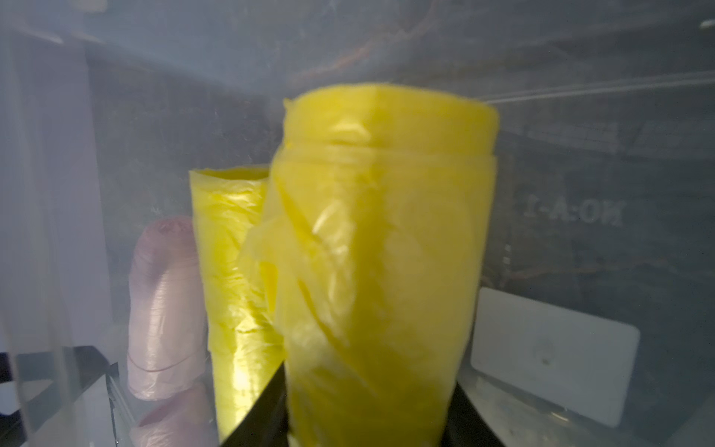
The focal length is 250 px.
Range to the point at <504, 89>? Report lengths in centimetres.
I'd estimate 8.0 centimeters.

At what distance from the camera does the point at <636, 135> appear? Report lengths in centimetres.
6.5 centimeters or so.

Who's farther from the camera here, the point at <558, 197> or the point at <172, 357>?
The point at <172, 357> is farther.

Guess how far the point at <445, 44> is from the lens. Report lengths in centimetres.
Estimated at 8.8 centimeters.

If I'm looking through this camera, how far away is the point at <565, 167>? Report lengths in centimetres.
Depth: 7.4 centimeters.

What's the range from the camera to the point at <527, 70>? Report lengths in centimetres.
I'd estimate 7.6 centimeters.

